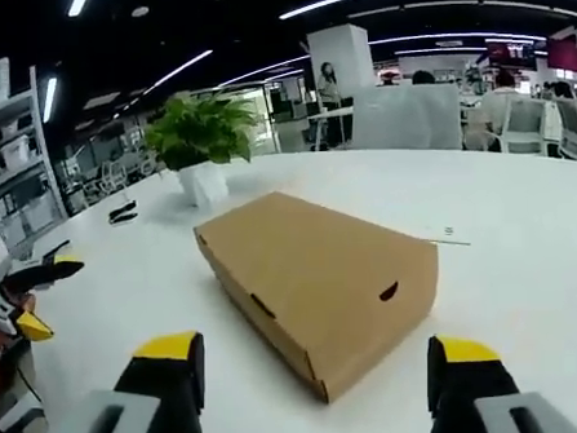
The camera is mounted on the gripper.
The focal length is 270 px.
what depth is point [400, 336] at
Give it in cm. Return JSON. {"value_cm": 23.1}
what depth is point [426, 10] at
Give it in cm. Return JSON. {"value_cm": 367.5}
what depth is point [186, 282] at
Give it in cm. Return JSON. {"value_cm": 42.9}
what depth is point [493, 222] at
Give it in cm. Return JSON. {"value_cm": 37.5}
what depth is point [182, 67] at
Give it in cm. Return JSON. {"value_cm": 462.0}
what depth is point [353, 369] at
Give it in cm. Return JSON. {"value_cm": 19.6}
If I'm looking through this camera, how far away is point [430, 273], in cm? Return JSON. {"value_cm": 22.2}
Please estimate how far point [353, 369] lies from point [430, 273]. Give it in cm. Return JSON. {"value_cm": 11.2}
